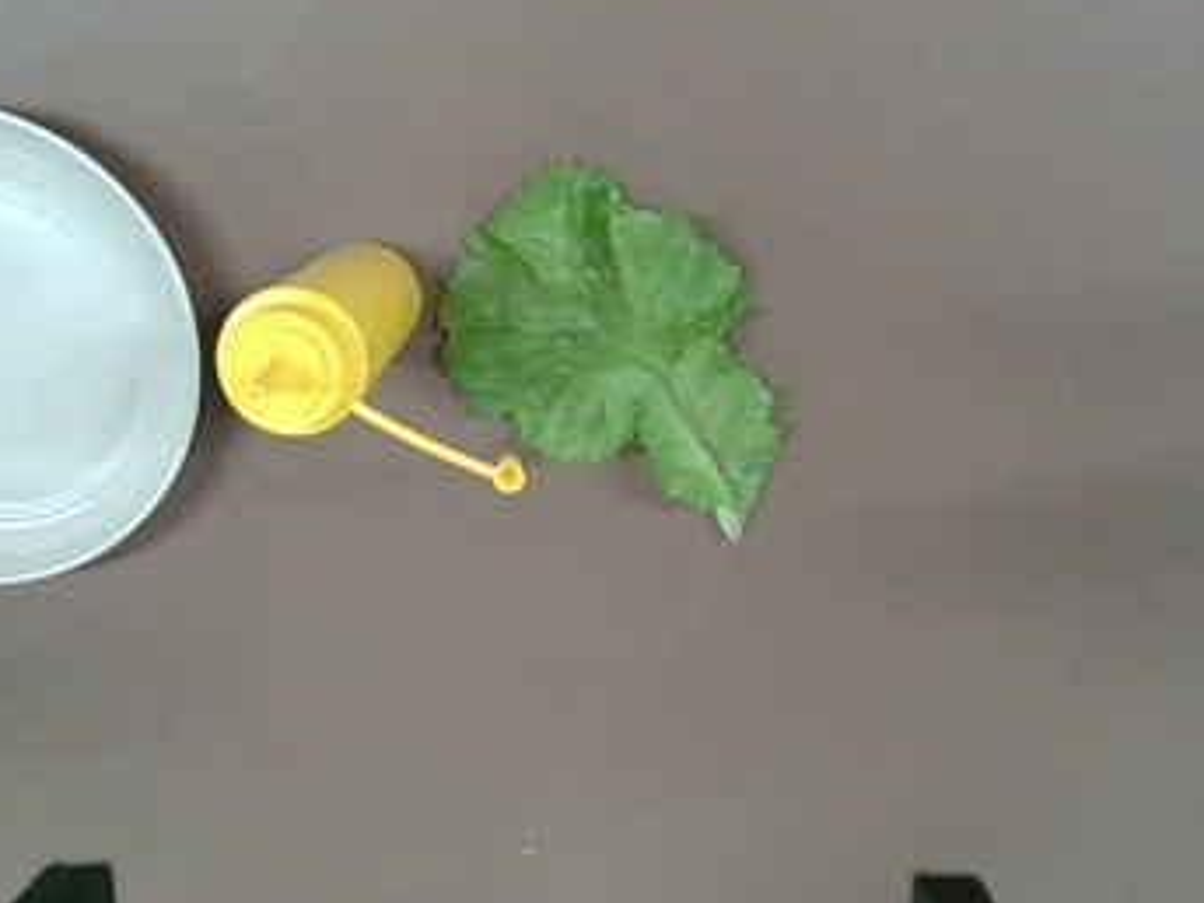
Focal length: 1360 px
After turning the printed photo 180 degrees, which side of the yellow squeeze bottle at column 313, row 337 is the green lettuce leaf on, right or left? left
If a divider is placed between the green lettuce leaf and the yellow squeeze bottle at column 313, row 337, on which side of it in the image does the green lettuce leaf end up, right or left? right
